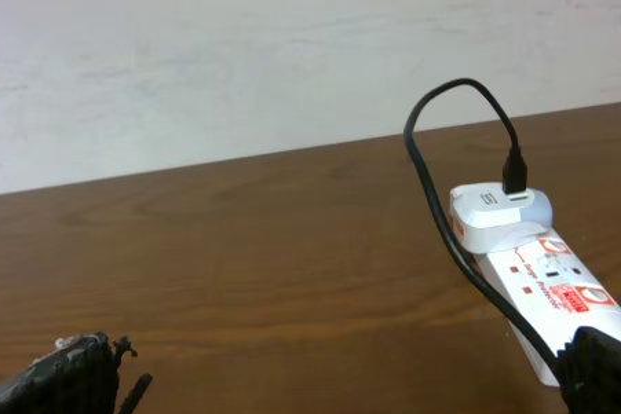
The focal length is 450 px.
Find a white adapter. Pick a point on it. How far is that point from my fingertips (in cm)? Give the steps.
Where the fingertips would meet: pixel (331, 376), depth ≈ 9.5 cm
White adapter: pixel (499, 220), depth ≈ 32.6 cm
Ahead = object depth - fingertip depth = 32.6 - 9.5 = 23.1 cm
Right of the fingertips ≈ 12.2 cm
Down from the fingertips ≈ -2.9 cm
Distance = √(ahead² + right² + down²) = √(23.1² + 12.2² + (-2.9)²) = 26.3 cm
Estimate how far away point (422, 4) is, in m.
0.525
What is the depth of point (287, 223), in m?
0.455
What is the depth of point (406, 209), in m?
0.438
